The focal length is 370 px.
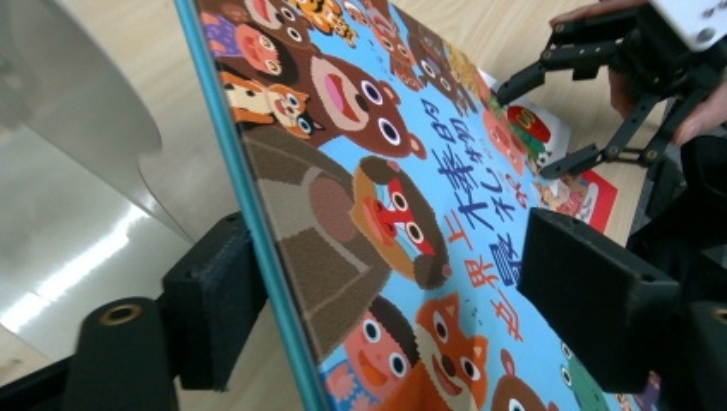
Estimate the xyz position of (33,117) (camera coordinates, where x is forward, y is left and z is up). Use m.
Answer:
(0.193, 0.172, 0.046)

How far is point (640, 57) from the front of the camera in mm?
248

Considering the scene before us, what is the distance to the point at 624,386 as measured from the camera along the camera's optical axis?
2.78 inches

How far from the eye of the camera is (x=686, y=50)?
8.45 inches

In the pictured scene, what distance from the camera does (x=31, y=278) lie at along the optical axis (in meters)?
0.20

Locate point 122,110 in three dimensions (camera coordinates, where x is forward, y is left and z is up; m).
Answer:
(0.108, 0.070, 0.028)

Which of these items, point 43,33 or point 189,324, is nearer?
point 189,324

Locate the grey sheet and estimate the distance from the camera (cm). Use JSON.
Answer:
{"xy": [59, 257], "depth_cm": 20.2}

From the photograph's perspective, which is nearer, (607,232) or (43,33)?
(43,33)

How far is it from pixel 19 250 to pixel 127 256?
52 millimetres

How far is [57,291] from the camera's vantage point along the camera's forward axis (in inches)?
7.69

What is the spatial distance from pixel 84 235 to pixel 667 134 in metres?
0.36

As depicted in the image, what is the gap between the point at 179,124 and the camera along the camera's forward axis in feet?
0.83

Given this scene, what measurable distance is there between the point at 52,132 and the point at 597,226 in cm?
38.1

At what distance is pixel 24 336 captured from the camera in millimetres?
185

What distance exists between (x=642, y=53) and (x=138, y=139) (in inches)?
11.86

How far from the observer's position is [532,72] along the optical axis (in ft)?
0.93

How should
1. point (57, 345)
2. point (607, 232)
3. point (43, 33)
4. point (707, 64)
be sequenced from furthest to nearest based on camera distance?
point (607, 232)
point (707, 64)
point (57, 345)
point (43, 33)
